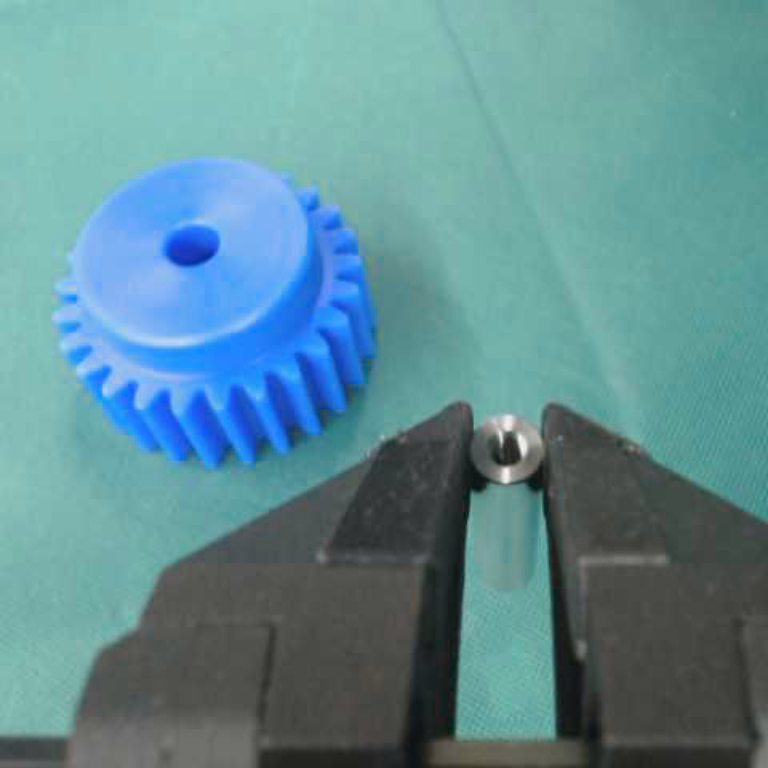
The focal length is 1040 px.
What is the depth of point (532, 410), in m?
0.280
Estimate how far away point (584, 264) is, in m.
0.305
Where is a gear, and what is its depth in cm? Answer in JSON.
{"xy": [215, 320], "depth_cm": 24.6}
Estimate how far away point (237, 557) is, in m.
0.095
